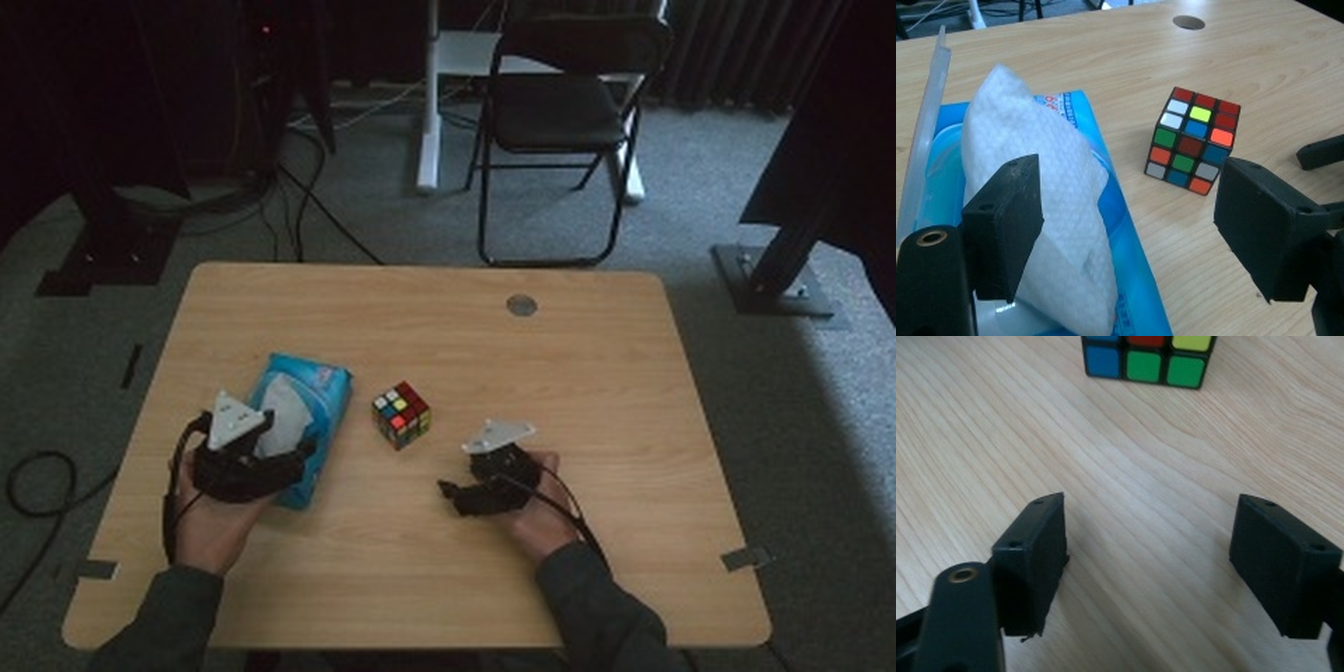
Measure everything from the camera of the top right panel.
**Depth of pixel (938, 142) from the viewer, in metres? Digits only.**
0.168

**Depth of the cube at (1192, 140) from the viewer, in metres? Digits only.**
0.222

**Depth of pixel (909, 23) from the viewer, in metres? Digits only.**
1.531

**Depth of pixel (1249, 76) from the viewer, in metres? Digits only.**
0.386

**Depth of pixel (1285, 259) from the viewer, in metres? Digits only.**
0.073

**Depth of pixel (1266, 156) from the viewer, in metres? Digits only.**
0.295

